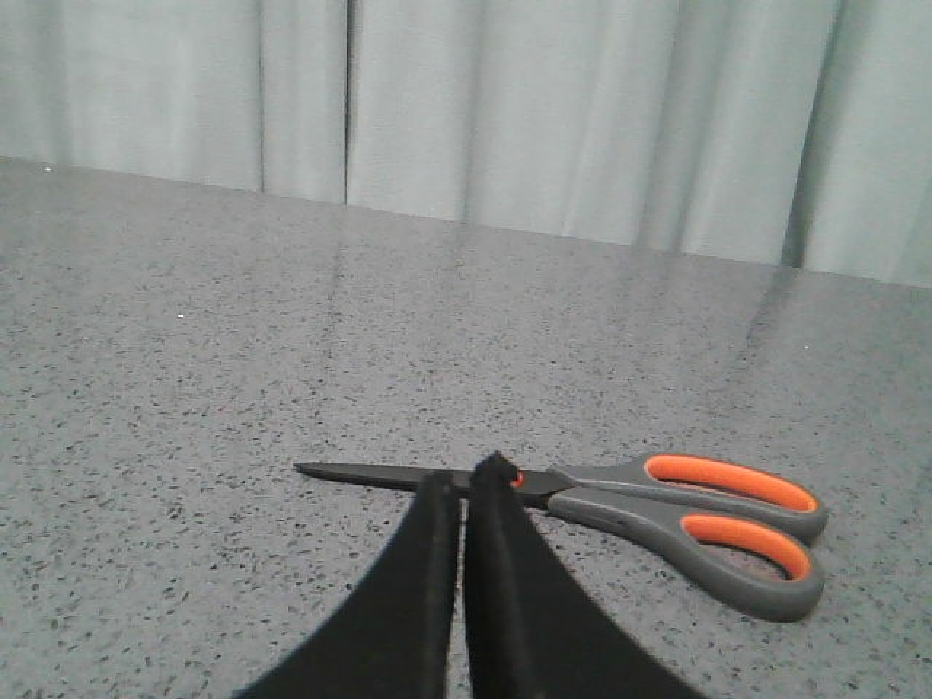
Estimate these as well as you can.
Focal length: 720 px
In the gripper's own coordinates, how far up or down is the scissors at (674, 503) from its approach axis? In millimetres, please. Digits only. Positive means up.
-92
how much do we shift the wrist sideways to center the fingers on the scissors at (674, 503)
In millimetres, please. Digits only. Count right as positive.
83
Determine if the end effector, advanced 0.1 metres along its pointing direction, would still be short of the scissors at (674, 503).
yes
